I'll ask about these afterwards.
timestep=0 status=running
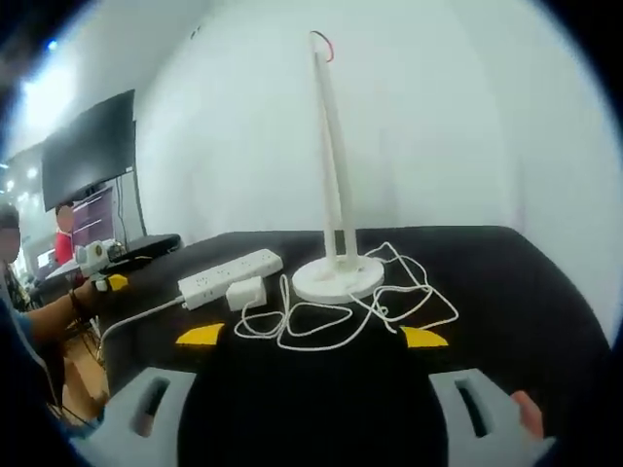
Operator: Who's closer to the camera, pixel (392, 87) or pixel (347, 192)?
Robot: pixel (347, 192)
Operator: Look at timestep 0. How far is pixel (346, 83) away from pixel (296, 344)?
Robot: 674 mm
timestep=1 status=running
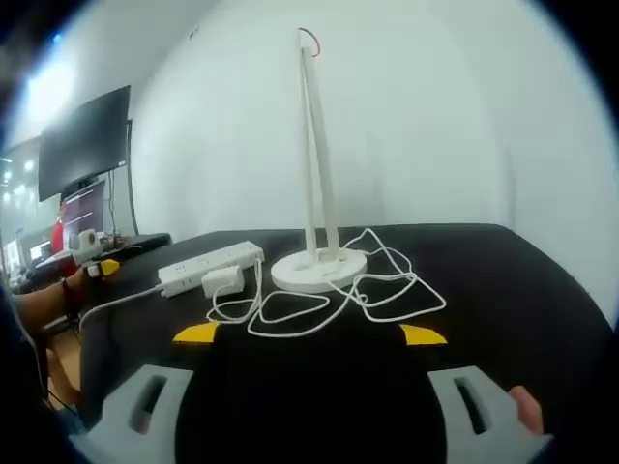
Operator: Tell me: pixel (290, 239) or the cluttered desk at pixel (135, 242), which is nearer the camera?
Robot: pixel (290, 239)
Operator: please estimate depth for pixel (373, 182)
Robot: 552 mm
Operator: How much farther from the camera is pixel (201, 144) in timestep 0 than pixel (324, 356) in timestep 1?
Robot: 798 mm
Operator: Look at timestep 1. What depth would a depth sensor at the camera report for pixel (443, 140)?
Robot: 424 mm
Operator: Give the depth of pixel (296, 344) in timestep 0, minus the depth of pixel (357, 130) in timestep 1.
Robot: -348 mm
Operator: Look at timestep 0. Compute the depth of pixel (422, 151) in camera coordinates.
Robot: 469 mm
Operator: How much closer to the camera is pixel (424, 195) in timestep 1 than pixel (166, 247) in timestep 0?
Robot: 761 mm
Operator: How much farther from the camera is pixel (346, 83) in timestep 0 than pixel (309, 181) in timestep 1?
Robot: 224 mm
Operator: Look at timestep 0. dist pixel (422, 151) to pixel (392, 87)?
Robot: 210 mm
